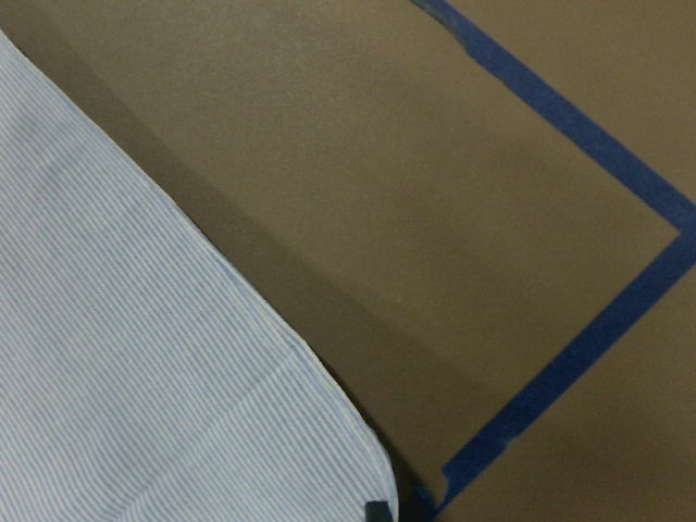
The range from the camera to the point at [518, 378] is 0.17 m.
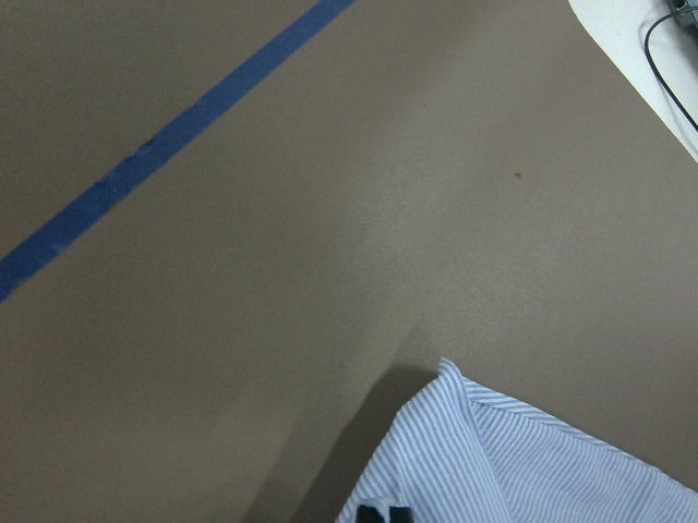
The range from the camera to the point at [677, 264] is 0.30 m.
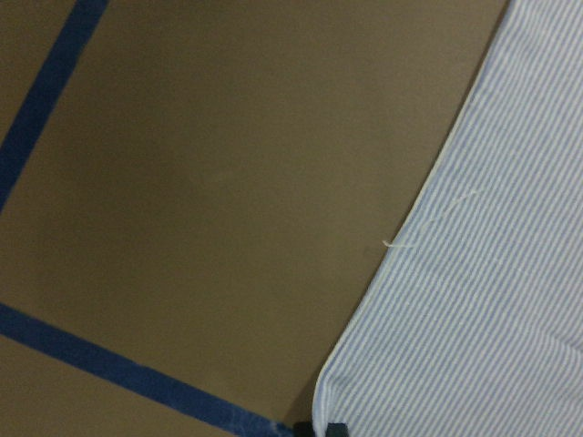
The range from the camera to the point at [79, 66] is 0.15 m.
